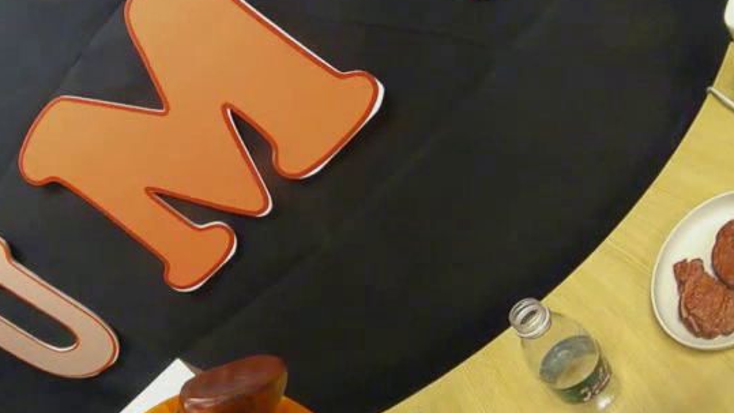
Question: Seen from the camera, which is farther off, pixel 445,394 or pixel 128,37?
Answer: Of pixel 445,394 and pixel 128,37, the one farther from the camera is pixel 445,394.

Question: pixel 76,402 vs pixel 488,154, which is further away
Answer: Ranking pixel 76,402 and pixel 488,154 by depth, the farther comes out as pixel 76,402.

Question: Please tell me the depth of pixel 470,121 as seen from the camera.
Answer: Relative to the camera, pixel 470,121 sits at a depth of 20.3in.

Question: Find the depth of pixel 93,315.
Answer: Pixel 93,315 appears at a camera distance of 20.8in.

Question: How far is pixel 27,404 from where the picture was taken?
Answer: The distance between the lens and pixel 27,404 is 23.8in.

